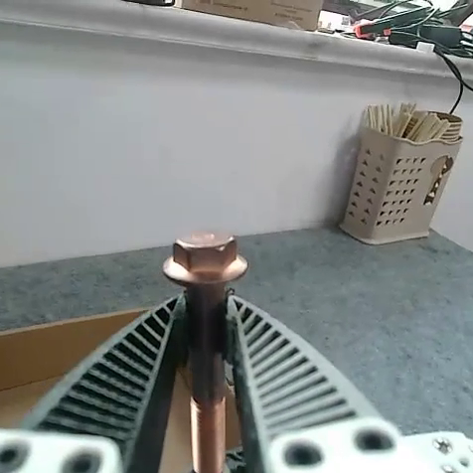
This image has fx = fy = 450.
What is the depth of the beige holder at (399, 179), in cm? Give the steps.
Real size ≈ 15.5 cm
Edge pixels: (388, 241), (410, 142)
Apparent size = √((410 - 388)² + (241 - 142)²) = 101 px
Distance = focal length · real size / apparent size = 450 · 15.5 / 101 = 69.1 cm
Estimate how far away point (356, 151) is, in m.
0.67
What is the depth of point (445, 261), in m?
0.66
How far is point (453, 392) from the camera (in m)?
0.41
